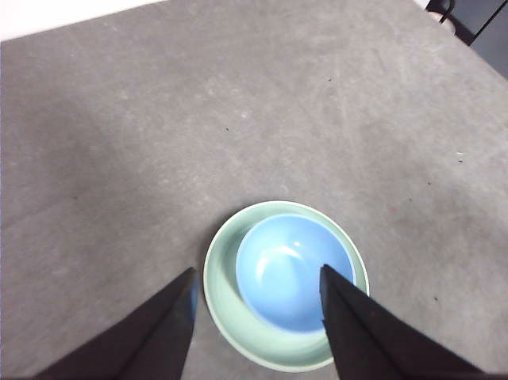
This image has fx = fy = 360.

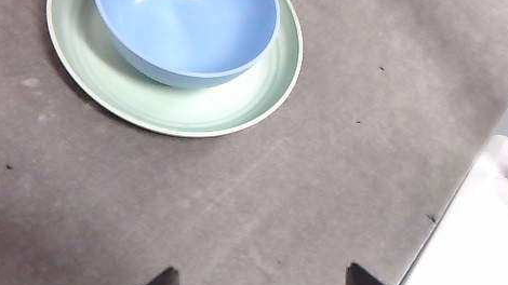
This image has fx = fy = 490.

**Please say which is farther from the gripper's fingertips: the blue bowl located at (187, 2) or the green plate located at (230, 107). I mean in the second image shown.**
the blue bowl

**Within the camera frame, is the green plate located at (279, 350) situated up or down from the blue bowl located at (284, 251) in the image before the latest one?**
down

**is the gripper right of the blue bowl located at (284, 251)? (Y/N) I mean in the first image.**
N

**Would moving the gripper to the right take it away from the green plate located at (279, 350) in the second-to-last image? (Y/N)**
N

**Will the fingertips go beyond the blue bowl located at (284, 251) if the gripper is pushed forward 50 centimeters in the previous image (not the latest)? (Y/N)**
Y

